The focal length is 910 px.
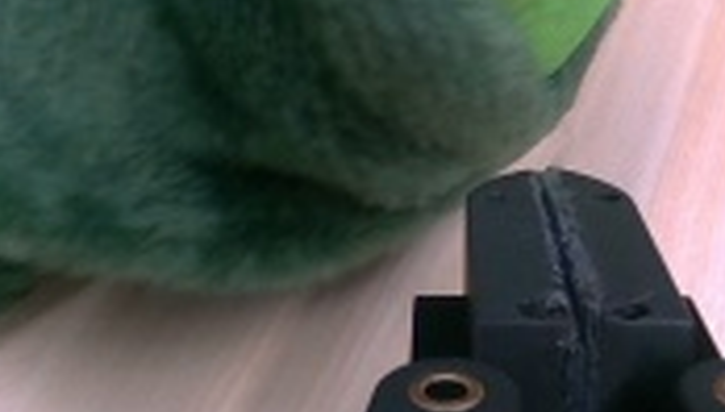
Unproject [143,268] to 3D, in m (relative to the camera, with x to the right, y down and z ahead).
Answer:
(-0.029, 0.008, 0.124)

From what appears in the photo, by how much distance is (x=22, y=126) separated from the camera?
11.7 cm

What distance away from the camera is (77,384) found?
14.7 centimetres

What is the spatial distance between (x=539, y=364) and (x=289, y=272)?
0.061m

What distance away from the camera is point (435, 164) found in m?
0.102

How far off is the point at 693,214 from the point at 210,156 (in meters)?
0.095

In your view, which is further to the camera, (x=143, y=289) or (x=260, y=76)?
(x=143, y=289)

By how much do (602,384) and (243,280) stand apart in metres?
0.065

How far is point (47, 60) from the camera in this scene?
0.114m

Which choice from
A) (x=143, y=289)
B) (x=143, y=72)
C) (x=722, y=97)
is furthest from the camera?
(x=722, y=97)

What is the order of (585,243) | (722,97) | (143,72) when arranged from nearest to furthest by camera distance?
(585,243) → (143,72) → (722,97)

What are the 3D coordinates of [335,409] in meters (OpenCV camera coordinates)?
(-0.004, 0.032, 0.146)

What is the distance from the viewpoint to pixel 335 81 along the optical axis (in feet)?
0.352

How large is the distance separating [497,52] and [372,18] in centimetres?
1.6

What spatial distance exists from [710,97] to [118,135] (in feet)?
0.397

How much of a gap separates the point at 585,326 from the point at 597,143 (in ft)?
0.341

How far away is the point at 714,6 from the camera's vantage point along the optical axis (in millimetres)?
194

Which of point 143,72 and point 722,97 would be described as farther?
point 722,97

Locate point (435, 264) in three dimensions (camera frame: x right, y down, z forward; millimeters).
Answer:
(13, 10, 159)

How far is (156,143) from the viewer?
0.118m

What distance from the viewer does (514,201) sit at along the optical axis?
0.320 feet

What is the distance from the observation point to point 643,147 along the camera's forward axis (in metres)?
0.174
